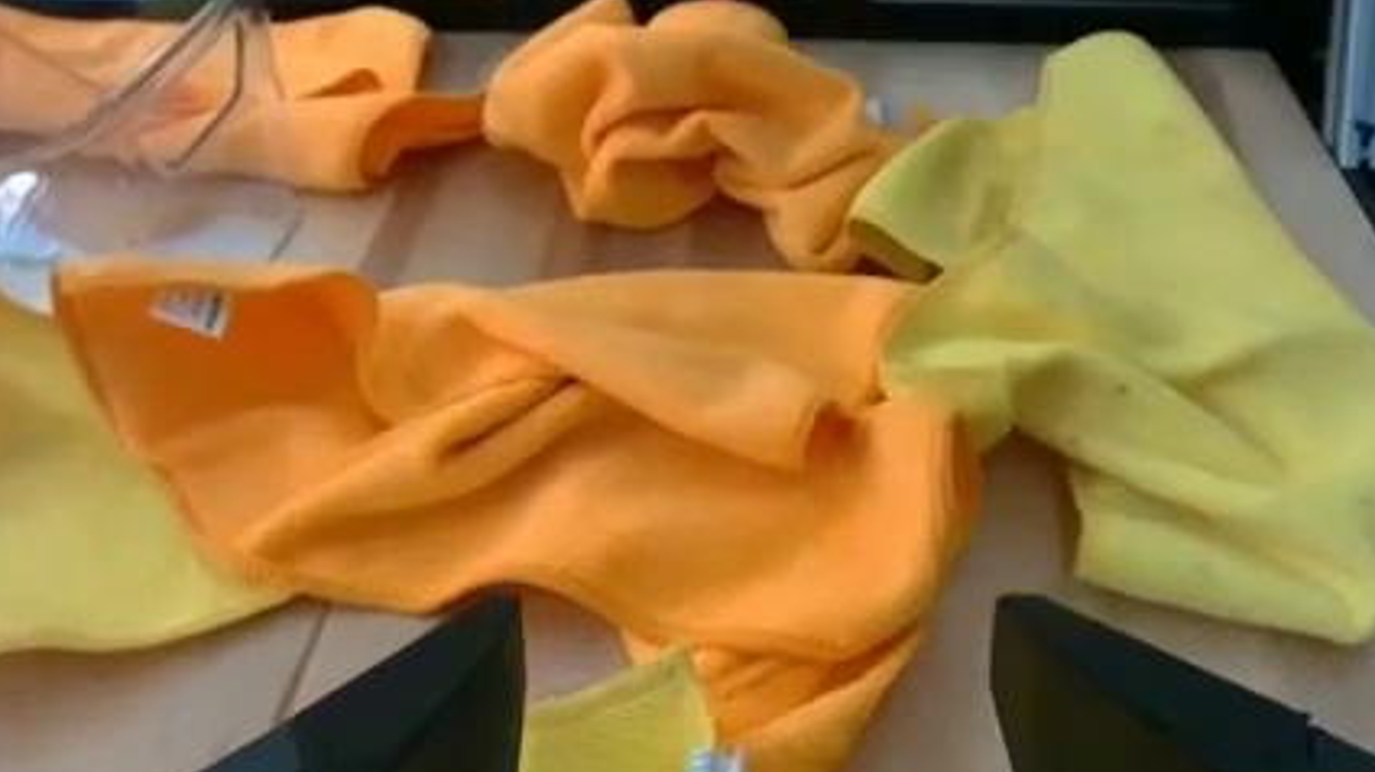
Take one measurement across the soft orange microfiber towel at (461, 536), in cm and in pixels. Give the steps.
Real size ~ 22.4 cm
Endpoints: (194, 531), (956, 547)
Apparent size = sqrt((956 - 194)**2 + (547 - 531)**2) = 762 px
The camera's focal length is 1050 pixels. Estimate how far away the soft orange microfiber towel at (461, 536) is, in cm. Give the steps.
Distance = focal length * real size / apparent size = 1050 * 22.4 / 762 = 30.9 cm
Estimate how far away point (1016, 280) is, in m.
0.32
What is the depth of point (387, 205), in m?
0.45
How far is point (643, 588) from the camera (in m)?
0.29
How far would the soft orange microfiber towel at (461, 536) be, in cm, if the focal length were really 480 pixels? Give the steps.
Distance = focal length * real size / apparent size = 480 * 22.4 / 762 = 14.1 cm
